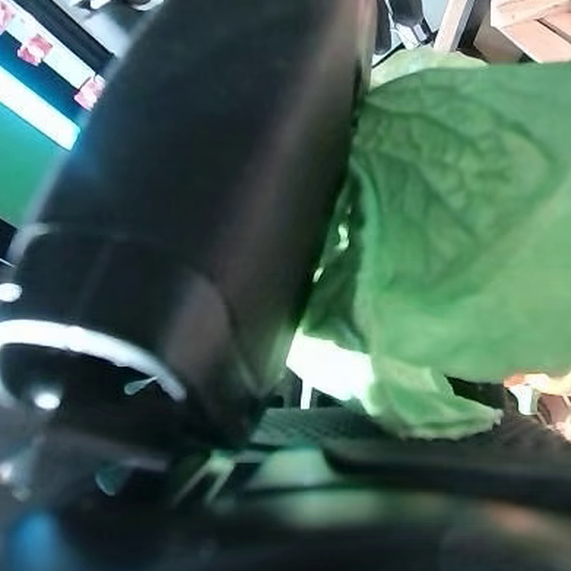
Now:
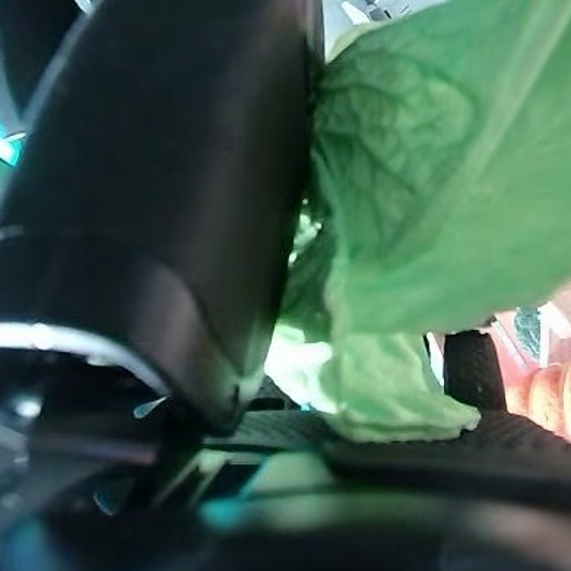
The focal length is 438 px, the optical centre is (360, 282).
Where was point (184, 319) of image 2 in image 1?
moved
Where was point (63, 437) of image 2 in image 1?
on the gripper
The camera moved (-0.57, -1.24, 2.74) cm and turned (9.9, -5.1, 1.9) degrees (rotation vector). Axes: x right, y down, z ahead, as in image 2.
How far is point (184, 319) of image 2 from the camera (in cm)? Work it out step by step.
Match in image 1: it moved, so can't triangulate
Depth ≈ 5.2 cm
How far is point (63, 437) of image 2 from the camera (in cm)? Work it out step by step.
Match in image 1: it moves with the camera, so can't triangulate
Depth ≈ 5.4 cm
